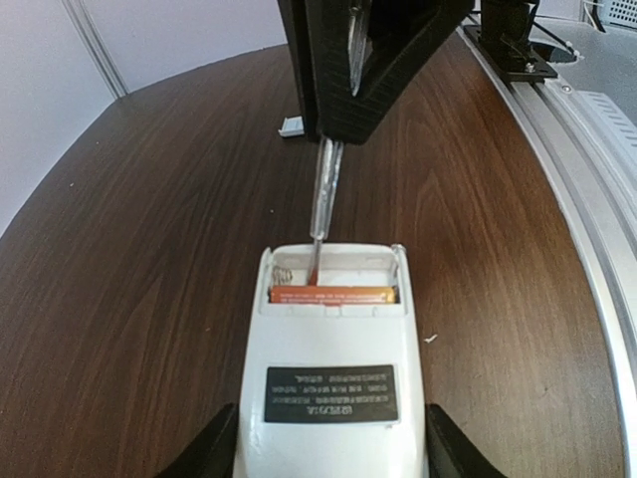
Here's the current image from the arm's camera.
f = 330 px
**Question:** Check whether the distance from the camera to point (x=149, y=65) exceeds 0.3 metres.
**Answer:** yes

